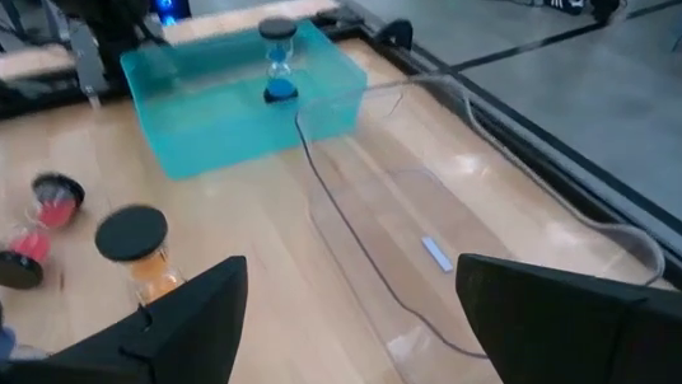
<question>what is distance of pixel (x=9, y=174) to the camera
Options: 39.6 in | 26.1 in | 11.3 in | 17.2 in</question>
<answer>17.2 in</answer>
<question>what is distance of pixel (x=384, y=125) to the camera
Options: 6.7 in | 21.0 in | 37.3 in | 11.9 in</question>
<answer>21.0 in</answer>
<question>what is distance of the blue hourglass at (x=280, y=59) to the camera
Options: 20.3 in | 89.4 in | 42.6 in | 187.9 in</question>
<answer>20.3 in</answer>
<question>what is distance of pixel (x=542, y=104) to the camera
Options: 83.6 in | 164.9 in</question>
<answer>83.6 in</answer>
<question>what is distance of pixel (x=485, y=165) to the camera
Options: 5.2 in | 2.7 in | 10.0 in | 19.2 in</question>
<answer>19.2 in</answer>
